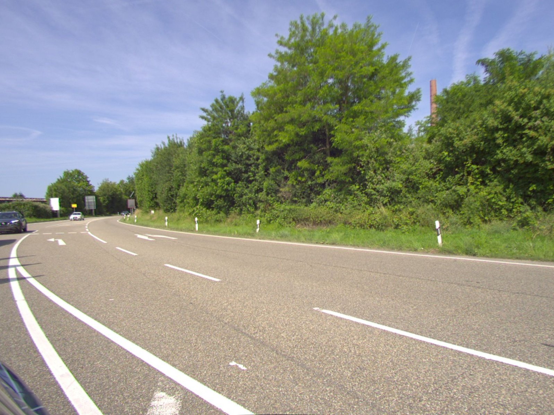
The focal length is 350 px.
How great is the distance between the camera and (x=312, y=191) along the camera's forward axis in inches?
842

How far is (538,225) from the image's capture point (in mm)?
11777

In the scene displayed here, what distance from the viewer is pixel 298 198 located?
21.5 metres

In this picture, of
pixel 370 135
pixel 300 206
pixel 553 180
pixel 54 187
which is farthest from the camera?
pixel 54 187

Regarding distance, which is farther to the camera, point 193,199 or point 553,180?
point 193,199

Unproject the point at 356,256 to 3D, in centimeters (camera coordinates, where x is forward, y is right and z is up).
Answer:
(1097, 254, -150)

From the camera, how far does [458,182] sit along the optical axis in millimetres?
14699

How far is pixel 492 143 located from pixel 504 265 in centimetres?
650

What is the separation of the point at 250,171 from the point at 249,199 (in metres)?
1.99

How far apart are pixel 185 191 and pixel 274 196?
49.1 feet

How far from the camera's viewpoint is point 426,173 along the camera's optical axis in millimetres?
15967

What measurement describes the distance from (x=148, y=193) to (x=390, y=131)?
40416 mm

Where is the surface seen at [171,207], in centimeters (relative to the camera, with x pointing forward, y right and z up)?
(4251, -1296, -2)

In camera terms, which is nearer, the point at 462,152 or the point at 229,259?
the point at 229,259

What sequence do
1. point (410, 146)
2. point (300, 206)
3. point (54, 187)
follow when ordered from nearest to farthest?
point (410, 146) → point (300, 206) → point (54, 187)

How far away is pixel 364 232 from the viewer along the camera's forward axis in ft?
51.7

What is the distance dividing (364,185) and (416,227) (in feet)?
17.7

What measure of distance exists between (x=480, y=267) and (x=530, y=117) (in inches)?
275

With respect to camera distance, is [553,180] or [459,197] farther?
[459,197]

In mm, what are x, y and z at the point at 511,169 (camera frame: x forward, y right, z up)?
(13369, 9198, 1454)

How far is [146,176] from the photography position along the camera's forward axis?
50473mm

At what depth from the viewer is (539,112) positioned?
38.2 ft

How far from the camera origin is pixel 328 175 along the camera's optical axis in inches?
801
